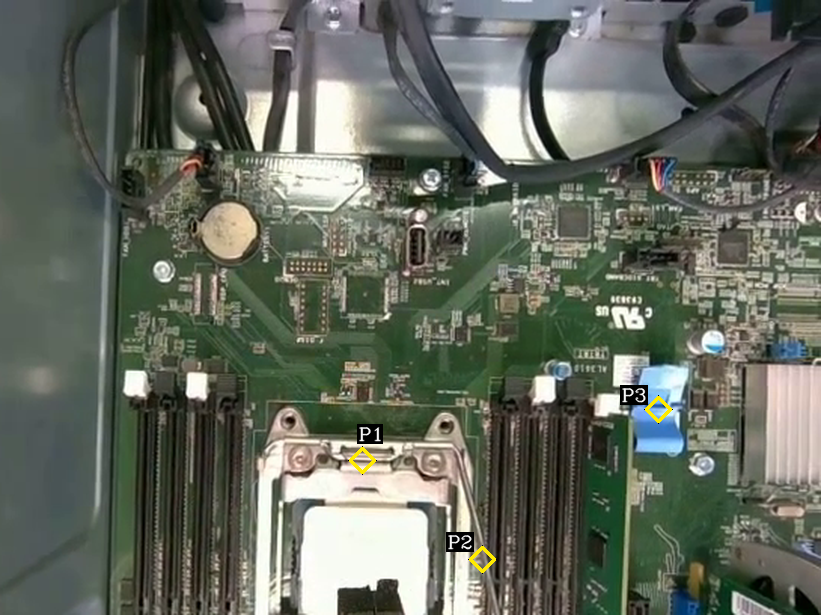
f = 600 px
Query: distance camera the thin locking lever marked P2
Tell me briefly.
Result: Estimated at 21 cm.
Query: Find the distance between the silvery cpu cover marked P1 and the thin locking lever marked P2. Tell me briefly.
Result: roughly 6 cm
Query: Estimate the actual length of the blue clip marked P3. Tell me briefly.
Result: 3 cm end to end.
